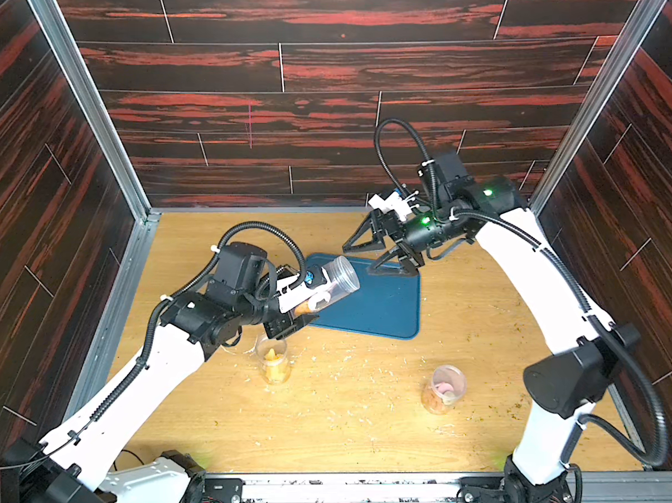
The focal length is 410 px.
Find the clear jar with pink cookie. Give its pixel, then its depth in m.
(446, 389), 0.837 m
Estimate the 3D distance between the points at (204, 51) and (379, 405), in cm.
84.4
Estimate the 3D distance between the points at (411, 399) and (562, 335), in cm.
45.6
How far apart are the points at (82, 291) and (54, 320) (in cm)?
11.3
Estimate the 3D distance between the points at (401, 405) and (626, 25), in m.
0.920
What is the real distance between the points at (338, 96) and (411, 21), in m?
0.216
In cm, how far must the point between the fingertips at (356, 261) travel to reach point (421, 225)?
13.4
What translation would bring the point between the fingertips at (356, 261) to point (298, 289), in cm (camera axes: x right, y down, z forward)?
-9.8, 4.1, -8.5
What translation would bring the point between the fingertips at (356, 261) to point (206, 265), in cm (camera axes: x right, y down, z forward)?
-22.6, 0.2, -12.8
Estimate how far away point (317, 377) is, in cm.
90.3
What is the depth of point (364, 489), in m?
0.780
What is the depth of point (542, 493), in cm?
64.7
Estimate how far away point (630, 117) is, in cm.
87.6
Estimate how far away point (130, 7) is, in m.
0.815
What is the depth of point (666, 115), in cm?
77.8
